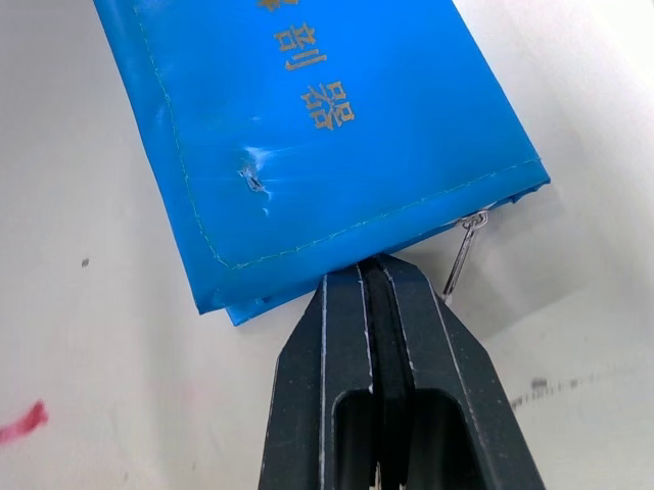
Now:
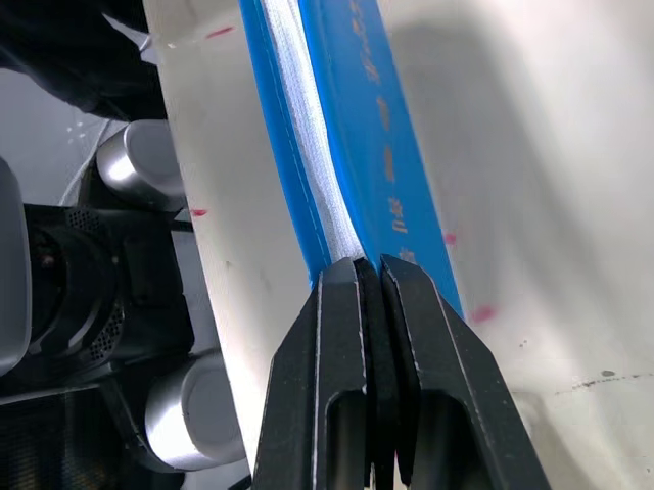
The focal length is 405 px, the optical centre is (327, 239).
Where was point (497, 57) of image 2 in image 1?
out of view
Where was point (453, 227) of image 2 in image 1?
hidden
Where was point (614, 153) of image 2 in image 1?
[527, 75]
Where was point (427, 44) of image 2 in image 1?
out of view
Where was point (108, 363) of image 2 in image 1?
out of view
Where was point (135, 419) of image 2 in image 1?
out of view
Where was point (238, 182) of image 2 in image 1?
out of view
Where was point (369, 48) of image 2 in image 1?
out of view
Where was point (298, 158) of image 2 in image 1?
moved
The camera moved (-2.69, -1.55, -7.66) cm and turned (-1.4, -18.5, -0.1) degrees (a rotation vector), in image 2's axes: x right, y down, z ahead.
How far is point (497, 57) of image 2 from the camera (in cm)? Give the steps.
Same point in image 1: out of view, so can't triangulate
Depth ≈ 19.1 cm
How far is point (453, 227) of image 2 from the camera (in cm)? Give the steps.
Same point in image 1: hidden, so can't triangulate
Depth ≈ 18.1 cm
